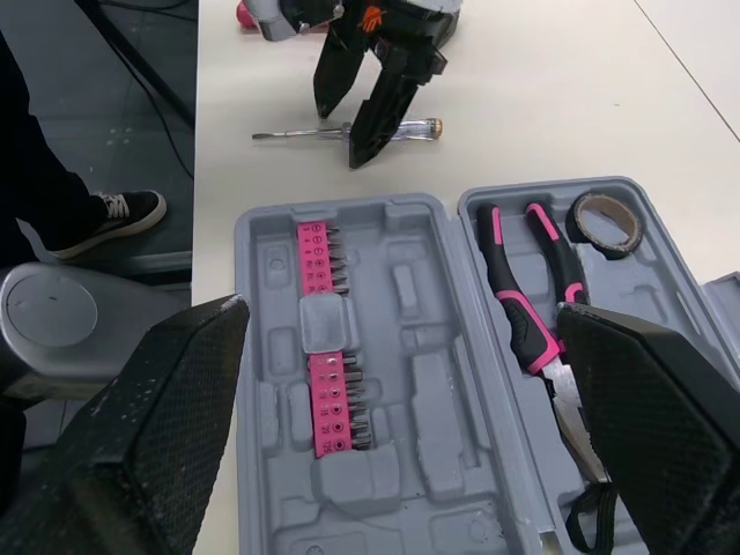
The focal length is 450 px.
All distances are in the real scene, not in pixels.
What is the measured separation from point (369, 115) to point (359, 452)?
0.188 m

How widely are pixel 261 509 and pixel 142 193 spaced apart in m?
1.147

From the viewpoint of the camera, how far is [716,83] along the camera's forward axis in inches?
13.94

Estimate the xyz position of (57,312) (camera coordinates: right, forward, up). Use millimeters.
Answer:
(-217, 309, -22)

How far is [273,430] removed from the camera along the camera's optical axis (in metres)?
0.205

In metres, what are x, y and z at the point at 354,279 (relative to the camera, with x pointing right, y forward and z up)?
(-0.010, 0.249, 0.001)

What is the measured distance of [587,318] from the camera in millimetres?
89

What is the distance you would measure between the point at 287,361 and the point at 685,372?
18.3cm

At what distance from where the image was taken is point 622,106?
33.5 centimetres

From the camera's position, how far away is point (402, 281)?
0.247m

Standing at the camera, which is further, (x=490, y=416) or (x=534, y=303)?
(x=534, y=303)

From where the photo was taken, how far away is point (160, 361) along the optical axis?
6.5 centimetres

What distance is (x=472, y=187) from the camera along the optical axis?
29.1 centimetres

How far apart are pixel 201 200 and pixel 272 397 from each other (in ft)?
0.465

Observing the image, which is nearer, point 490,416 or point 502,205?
point 490,416

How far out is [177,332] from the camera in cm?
7.2

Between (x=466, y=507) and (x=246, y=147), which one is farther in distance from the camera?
(x=246, y=147)

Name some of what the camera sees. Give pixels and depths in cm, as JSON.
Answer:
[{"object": "pink bit strip", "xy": [330, 400], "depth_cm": 20.9}]
